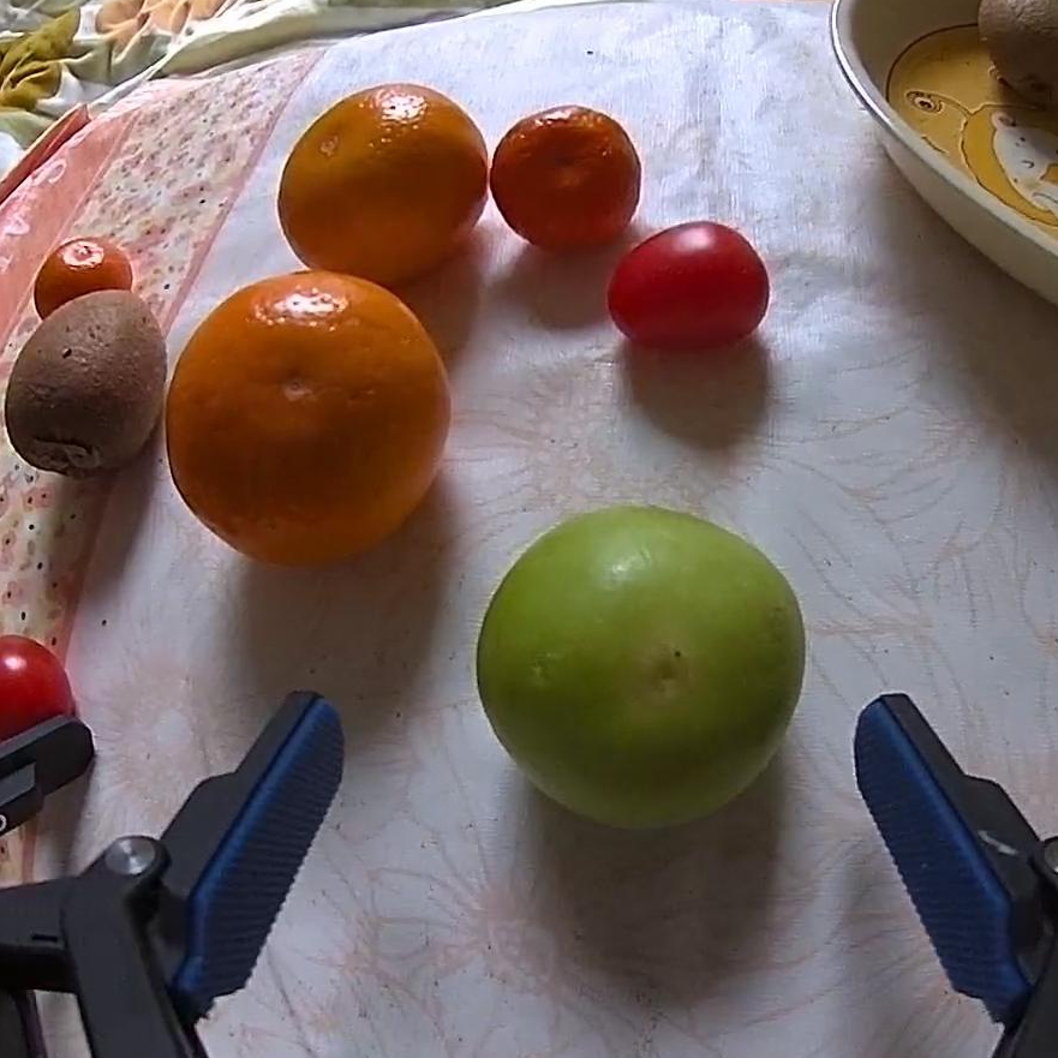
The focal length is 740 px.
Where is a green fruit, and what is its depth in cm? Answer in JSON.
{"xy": [643, 644], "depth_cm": 9.5}
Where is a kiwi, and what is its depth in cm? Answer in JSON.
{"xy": [89, 374], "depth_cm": 15.5}
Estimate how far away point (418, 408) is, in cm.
13.7
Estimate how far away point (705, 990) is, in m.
0.112
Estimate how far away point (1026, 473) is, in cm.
14.3
